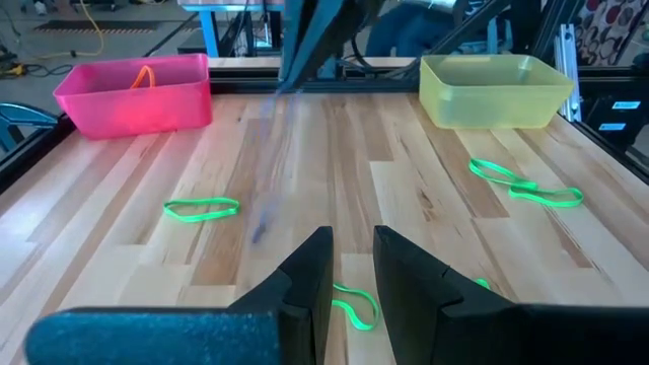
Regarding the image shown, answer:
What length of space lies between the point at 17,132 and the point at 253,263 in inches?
16.07

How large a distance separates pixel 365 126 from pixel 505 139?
19.3 cm

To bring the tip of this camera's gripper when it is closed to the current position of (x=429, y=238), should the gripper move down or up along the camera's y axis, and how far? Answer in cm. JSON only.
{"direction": "down", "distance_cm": 3.1}

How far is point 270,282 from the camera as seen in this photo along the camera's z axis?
67 mm

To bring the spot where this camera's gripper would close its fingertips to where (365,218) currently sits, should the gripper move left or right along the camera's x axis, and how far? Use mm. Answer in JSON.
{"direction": "right", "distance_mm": 29}

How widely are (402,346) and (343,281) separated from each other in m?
0.20

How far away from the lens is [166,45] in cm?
347.8

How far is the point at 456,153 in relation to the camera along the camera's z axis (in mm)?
422

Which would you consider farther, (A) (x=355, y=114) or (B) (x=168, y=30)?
(B) (x=168, y=30)

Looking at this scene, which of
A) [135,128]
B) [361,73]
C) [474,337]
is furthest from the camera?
[361,73]

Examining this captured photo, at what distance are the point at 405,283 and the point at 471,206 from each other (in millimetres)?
301

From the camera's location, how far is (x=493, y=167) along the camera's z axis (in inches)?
15.51

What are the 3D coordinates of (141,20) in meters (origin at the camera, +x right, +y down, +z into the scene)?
(-2.427, -2.160, 4.265)

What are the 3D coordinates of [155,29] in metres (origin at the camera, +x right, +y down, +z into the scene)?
(-2.071, -1.885, 3.945)

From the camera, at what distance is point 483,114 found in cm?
45.4

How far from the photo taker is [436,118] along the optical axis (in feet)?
1.54

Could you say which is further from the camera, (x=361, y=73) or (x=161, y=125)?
(x=361, y=73)

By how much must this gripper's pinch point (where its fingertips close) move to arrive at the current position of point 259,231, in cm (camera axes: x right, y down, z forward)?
(-7.5, 2.5, 20.5)

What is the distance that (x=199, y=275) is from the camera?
0.28 m

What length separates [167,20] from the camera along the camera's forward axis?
4.24 m

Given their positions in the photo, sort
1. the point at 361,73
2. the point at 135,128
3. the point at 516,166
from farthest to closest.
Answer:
1. the point at 361,73
2. the point at 135,128
3. the point at 516,166

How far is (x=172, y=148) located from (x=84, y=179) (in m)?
0.10

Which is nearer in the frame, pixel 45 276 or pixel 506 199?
pixel 45 276

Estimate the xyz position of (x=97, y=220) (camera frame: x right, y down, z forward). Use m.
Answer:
(-0.227, 0.035, 0.323)

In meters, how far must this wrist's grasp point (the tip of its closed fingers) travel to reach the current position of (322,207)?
0.23

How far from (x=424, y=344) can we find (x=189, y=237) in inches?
11.20

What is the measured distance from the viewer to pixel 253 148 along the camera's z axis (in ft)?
1.40
